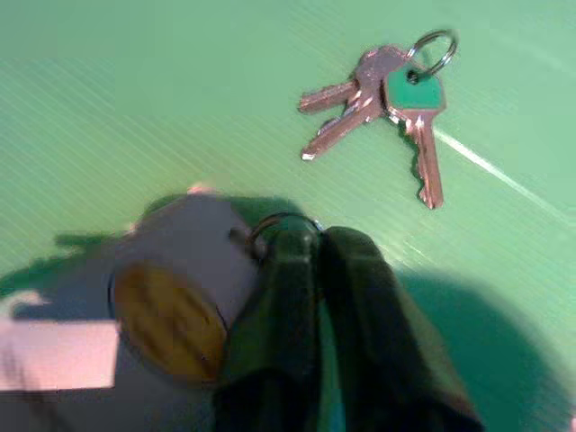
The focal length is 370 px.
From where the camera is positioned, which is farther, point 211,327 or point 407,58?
point 407,58

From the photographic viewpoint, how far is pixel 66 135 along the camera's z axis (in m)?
0.123

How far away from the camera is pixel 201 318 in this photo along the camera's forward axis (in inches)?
3.31

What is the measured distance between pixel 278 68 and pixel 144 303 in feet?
0.292

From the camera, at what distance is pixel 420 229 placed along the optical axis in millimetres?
120

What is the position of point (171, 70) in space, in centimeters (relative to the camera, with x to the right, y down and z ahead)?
(-4.1, -5.1, 12.8)

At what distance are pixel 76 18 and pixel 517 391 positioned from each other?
0.634ft

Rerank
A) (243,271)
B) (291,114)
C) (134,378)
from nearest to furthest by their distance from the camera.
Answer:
(134,378) → (243,271) → (291,114)

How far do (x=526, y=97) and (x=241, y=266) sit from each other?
117 millimetres

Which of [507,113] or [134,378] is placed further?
[507,113]

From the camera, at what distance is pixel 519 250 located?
0.121 m

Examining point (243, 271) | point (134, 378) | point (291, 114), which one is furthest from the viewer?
point (291, 114)

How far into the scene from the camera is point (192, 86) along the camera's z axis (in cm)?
12.7

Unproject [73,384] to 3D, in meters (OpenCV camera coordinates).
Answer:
(-0.044, 0.034, 0.075)

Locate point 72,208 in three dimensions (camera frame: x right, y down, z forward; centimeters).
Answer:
(-6.8, -0.3, 11.5)

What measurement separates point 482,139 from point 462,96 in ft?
0.055

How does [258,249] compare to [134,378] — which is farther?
[258,249]

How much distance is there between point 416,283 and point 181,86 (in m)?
0.103

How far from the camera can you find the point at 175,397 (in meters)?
0.076

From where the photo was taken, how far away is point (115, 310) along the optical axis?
0.289 ft

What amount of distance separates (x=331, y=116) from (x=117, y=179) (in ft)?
0.242

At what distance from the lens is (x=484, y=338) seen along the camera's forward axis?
0.114m

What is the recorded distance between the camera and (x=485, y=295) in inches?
4.62
